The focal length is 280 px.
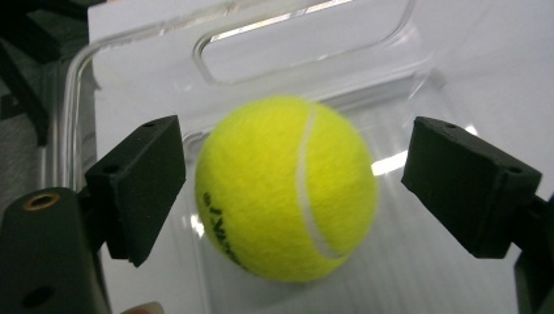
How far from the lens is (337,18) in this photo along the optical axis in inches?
6.84

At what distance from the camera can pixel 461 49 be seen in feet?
0.517

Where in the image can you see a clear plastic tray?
[75,84]

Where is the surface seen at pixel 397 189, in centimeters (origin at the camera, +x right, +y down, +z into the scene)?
(5.8, 1.5, 13.6)

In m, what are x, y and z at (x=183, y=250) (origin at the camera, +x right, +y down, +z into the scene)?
(-0.045, 0.045, 0.136)

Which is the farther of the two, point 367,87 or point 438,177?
point 367,87

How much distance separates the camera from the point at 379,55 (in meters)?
0.162

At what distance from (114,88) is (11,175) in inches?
41.52

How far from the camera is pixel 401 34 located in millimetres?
165

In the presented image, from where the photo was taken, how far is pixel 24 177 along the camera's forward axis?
90.7cm

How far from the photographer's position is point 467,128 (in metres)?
0.143

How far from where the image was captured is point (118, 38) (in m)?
0.198

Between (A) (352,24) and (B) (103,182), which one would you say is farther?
(A) (352,24)

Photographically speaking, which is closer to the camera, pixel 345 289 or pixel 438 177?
pixel 438 177

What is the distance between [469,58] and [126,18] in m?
0.226

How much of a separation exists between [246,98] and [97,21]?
0.137 m

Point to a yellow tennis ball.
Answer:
(288, 190)

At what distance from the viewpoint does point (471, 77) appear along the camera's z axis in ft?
0.497

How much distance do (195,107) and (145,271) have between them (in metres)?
0.093
